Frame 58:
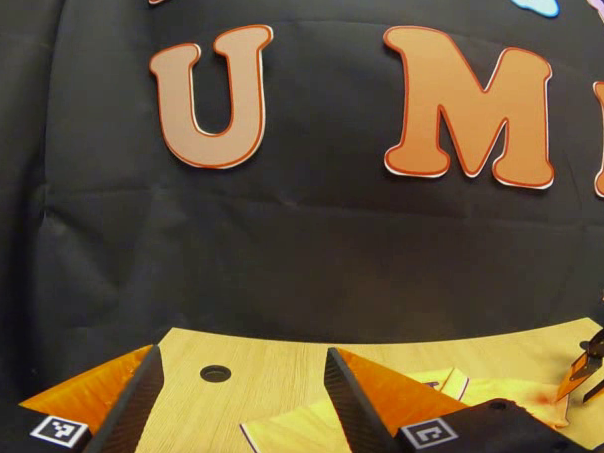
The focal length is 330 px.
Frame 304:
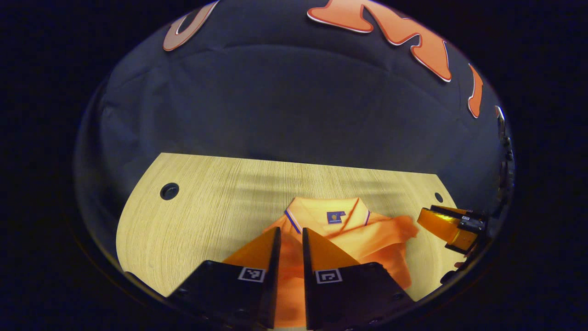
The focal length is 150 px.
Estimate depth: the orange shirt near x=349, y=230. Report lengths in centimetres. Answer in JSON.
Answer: {"value_cm": 25.4}
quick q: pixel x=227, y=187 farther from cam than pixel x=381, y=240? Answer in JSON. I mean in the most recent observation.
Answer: {"value": true}
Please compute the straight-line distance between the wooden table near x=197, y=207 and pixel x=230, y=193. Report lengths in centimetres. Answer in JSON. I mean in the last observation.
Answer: {"value_cm": 8.6}
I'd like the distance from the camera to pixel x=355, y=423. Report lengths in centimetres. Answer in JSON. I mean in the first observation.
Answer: {"value_cm": 9.9}
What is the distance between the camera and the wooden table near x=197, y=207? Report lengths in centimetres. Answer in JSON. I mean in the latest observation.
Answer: {"value_cm": 25.6}
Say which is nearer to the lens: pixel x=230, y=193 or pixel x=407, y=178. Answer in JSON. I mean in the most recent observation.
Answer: {"value": "pixel x=230, y=193"}
